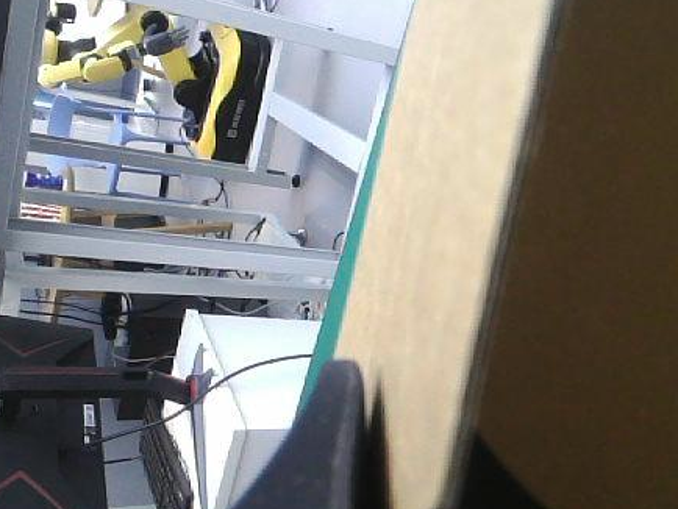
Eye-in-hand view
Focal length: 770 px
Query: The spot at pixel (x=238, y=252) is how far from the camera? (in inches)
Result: Looks like 90.0 in.
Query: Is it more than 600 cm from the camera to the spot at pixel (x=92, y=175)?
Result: no
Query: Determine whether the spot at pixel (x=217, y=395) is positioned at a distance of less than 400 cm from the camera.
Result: yes
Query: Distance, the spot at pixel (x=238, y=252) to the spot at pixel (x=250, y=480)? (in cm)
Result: Straight line: 76.8 cm.
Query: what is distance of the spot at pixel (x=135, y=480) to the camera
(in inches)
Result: 92.8 in or so.
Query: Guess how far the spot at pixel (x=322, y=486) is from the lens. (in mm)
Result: Looks like 83 mm.
